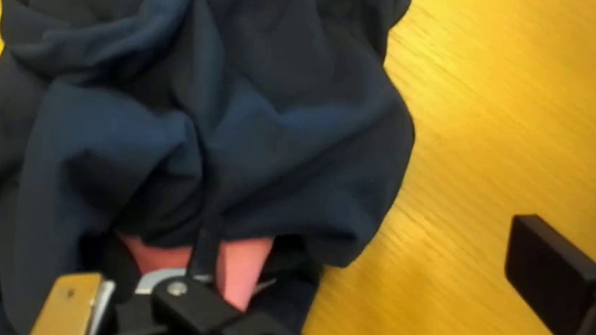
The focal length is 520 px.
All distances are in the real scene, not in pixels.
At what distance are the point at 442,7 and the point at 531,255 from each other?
0.621 feet

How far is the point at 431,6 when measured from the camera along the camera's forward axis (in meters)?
0.296

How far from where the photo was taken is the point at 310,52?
216 mm

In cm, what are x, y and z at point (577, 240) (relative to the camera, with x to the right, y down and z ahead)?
(14.4, 3.8, 27.4)

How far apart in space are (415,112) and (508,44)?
6.3 cm

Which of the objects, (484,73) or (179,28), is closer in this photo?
(179,28)

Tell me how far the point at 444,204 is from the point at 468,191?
0.014 meters

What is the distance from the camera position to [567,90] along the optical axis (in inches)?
11.26

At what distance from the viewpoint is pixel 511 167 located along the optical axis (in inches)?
11.05

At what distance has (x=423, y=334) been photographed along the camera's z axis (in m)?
0.269

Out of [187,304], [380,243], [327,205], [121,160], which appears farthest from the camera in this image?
[380,243]

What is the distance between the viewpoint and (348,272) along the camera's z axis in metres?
0.274

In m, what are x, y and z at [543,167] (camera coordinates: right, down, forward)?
(0.129, 0.000, 0.280)

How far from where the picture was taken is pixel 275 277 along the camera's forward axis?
0.263 metres

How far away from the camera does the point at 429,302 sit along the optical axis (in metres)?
0.271

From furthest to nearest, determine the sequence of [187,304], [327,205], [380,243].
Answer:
[380,243] → [327,205] → [187,304]

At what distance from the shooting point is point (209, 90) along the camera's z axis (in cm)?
19.4

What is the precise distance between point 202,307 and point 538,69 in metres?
0.251

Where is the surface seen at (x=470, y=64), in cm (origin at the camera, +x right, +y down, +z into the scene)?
(9.4, -5.6, 29.0)

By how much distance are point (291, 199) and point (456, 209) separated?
0.111 metres

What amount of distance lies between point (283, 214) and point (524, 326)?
149mm

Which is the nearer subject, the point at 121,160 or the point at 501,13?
the point at 121,160
